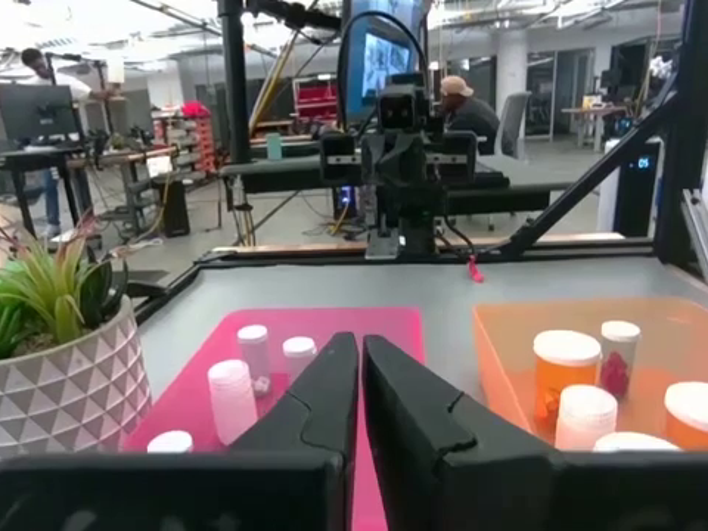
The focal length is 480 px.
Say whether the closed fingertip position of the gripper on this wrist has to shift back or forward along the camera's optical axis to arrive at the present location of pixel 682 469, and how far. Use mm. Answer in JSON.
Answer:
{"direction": "back", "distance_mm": 73}

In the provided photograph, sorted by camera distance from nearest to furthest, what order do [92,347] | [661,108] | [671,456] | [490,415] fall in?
[671,456]
[490,415]
[92,347]
[661,108]

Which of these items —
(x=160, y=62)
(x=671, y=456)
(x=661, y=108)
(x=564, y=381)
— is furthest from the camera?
(x=160, y=62)

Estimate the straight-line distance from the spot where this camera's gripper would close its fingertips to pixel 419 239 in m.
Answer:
0.700

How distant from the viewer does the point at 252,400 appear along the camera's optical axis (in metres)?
0.368

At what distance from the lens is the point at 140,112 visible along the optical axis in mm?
4170

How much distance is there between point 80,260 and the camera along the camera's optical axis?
1.006 ft

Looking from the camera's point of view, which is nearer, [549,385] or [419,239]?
[549,385]

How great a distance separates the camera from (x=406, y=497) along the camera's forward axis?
7.3 cm

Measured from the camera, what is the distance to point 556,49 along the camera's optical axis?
384.8cm

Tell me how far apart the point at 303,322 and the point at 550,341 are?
0.225 m

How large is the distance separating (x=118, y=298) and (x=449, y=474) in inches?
12.96

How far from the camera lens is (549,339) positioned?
385mm

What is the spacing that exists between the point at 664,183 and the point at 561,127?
3.656 meters

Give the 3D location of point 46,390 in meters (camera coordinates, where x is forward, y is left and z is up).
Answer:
(0.279, 0.190, -0.077)

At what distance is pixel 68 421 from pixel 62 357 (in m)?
0.044

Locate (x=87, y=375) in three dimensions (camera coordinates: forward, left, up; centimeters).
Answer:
(29.4, 17.2, -7.1)

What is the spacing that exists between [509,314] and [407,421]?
39.6cm

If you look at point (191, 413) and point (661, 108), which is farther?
point (661, 108)

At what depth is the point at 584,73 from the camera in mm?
3879

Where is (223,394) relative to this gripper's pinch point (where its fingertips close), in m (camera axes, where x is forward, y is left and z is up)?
(0.246, 0.101, -0.078)

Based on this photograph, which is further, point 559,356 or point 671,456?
point 559,356

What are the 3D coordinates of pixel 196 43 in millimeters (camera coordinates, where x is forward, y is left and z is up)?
(4120, 1393, 1962)

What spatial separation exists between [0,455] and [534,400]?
0.388 meters

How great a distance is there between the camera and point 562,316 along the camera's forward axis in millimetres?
441

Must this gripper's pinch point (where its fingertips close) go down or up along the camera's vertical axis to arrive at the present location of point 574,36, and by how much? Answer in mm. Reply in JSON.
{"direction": "up", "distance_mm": 1785}

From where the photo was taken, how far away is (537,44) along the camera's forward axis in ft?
12.632
